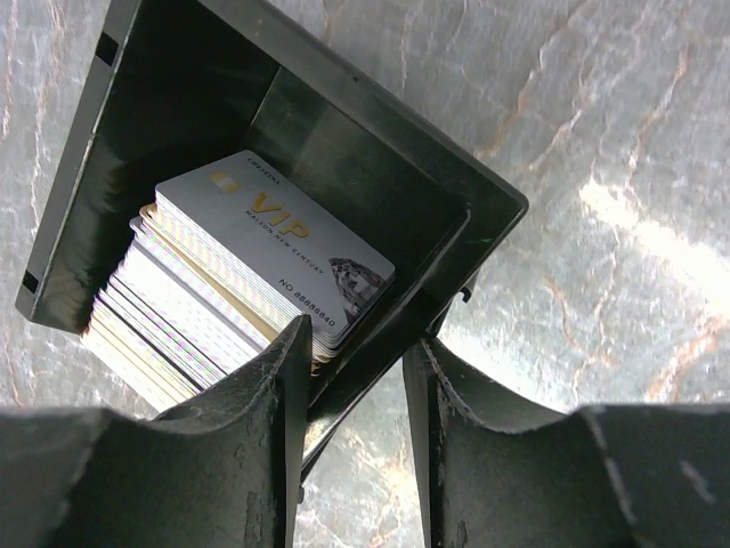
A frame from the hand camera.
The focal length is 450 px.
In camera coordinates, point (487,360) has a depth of 0.20 m.
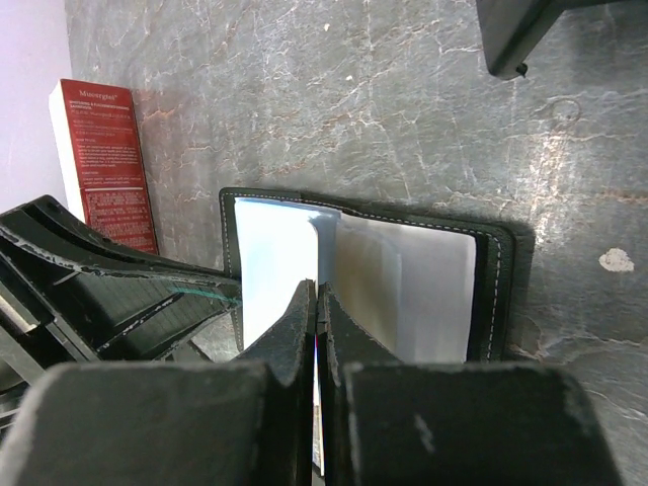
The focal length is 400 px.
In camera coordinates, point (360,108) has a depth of 0.16 m.
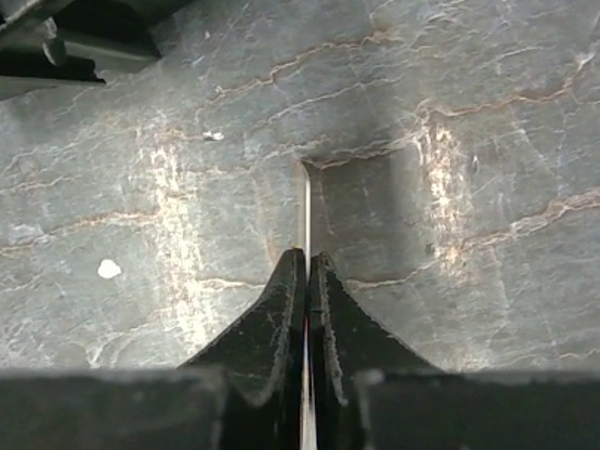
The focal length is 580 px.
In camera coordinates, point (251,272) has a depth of 0.18 m.
